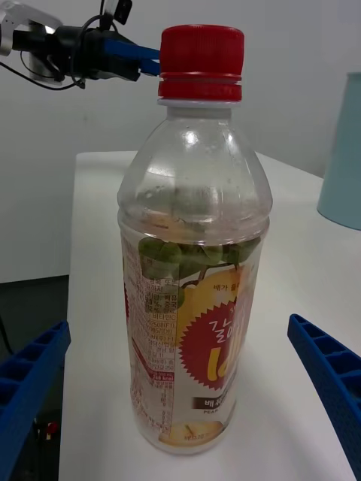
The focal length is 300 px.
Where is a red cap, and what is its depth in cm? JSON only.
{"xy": [202, 60], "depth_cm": 9.7}
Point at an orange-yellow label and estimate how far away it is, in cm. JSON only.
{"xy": [199, 338], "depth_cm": 13.0}
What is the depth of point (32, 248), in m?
1.531
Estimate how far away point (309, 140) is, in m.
1.693
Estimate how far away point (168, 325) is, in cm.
12.8
